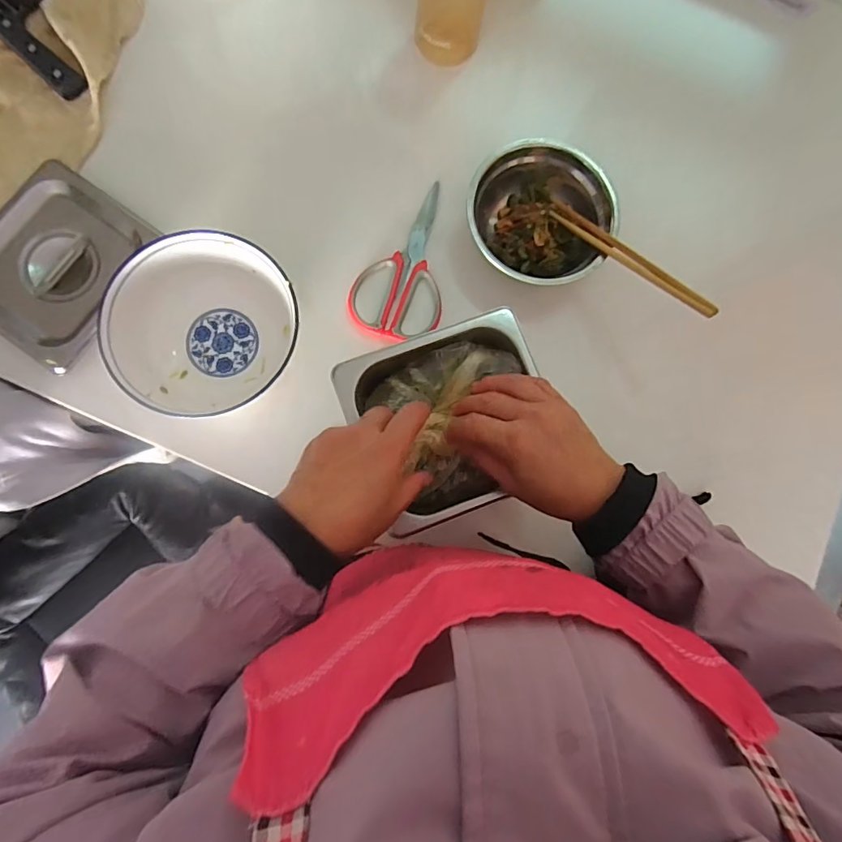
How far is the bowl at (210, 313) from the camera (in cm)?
47.6
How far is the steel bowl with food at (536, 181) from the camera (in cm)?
51.8
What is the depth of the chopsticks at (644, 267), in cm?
48.2
